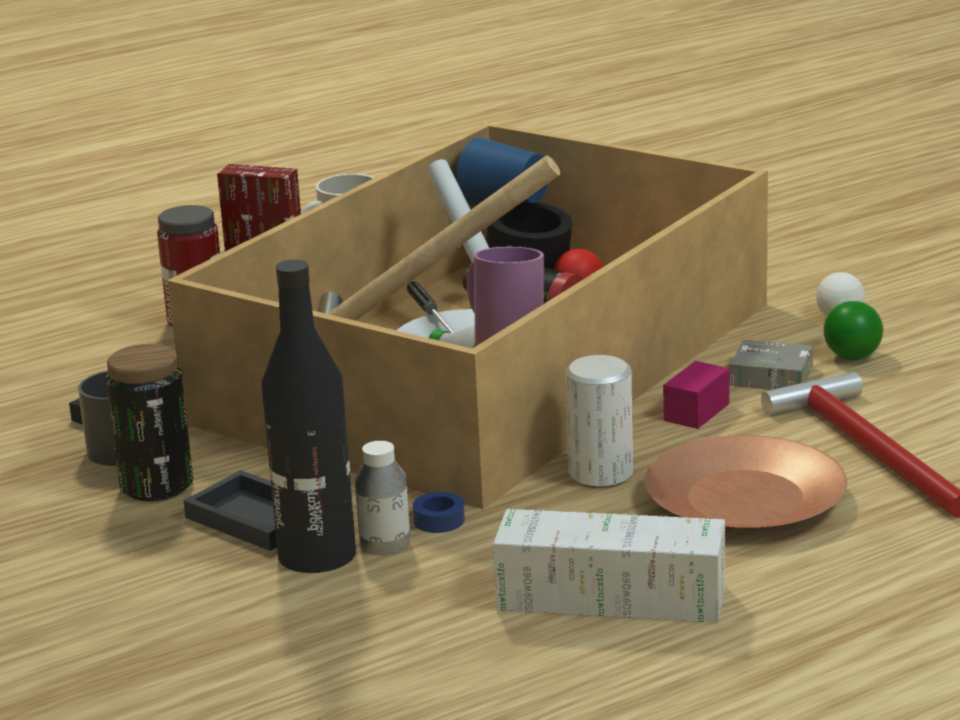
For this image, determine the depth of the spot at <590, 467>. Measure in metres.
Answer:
Somewhere near 2.23 metres.
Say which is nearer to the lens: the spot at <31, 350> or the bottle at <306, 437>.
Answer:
The bottle at <306, 437> is nearer.
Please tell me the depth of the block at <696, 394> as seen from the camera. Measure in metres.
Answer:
Somewhere near 2.34 metres.
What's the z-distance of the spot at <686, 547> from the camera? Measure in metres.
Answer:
1.98 metres from the camera.
